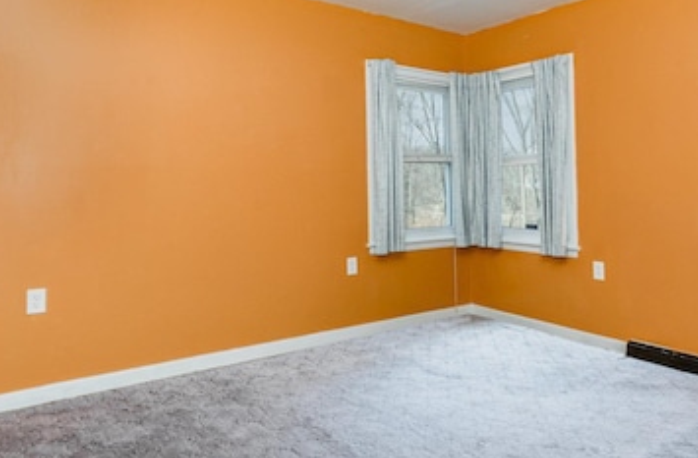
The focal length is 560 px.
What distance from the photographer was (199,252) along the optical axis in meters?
3.27

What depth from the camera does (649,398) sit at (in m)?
2.55

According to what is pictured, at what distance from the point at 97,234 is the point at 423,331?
212cm

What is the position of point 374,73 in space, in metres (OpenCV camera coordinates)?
(0.19, -1.07, 3.78)

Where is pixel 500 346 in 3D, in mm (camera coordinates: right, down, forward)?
(960, 734, 3470)

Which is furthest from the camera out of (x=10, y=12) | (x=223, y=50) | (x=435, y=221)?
(x=435, y=221)

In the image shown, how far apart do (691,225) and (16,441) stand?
10.8ft

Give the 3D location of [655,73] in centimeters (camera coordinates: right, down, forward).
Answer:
(176, -89, 297)

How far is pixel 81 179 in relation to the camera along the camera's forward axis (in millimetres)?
2922

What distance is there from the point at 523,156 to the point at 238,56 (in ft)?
6.82

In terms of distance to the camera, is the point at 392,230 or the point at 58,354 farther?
the point at 392,230

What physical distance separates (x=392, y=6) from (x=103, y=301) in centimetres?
250

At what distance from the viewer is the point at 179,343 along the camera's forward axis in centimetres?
323

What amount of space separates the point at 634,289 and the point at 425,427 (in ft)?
5.47

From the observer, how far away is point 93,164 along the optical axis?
9.66 feet

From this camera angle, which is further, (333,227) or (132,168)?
(333,227)

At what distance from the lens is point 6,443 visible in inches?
95.1

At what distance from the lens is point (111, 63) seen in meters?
2.97

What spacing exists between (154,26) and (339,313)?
2.04 m

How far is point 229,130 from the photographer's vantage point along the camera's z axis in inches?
131

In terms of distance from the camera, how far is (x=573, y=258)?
3.54 m

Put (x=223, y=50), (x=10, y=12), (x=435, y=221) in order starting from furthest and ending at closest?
(x=435, y=221) > (x=223, y=50) > (x=10, y=12)
